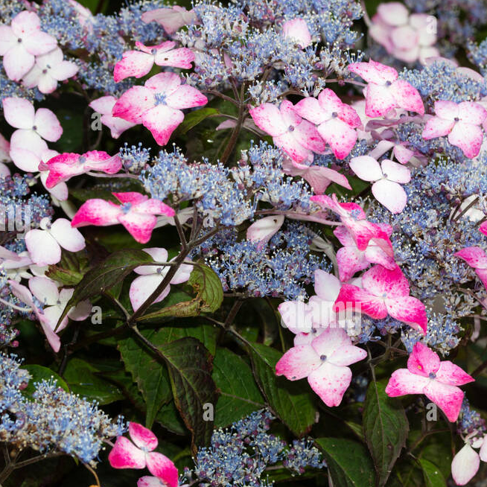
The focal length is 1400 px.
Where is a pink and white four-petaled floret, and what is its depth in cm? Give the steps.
Position in the image: (124, 214)
Opposite edges: (76, 213), (175, 214)
Span in the image = sqrt((175 - 76)^2 + (214 - 213)^2) = 99 px
Physical span ≈ 3.5 cm
Distance from the camera = focal length * physical span / span in the image = 1400 * 3.5 / 99 = 49.5 cm
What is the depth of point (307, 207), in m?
0.53
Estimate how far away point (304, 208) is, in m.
0.53
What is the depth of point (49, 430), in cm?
49.9
